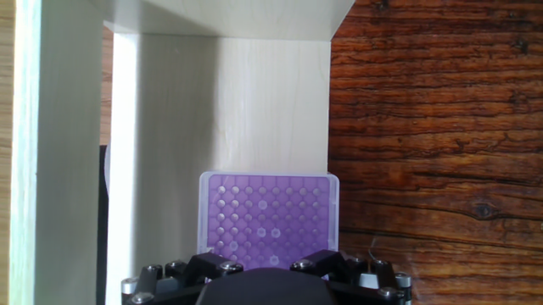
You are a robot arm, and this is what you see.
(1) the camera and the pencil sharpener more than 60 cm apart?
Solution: not in view
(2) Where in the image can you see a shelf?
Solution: (51, 152)
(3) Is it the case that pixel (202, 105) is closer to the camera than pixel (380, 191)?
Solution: yes
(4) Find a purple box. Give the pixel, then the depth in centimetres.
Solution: (267, 218), 24 cm
